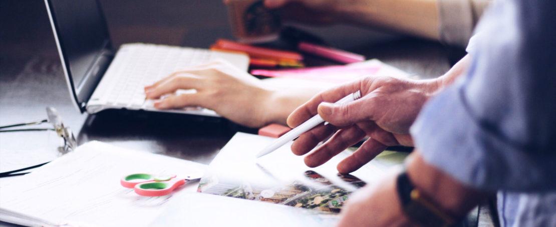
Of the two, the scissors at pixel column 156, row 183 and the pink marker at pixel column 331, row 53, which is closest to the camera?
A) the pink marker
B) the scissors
B) the scissors
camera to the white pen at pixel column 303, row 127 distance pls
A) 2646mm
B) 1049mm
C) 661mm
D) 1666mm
B) 1049mm
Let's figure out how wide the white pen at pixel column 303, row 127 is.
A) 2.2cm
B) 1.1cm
B) 1.1cm
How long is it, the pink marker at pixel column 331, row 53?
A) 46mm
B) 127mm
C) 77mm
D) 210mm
B) 127mm
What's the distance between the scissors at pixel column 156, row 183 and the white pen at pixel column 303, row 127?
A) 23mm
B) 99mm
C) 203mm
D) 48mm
C) 203mm
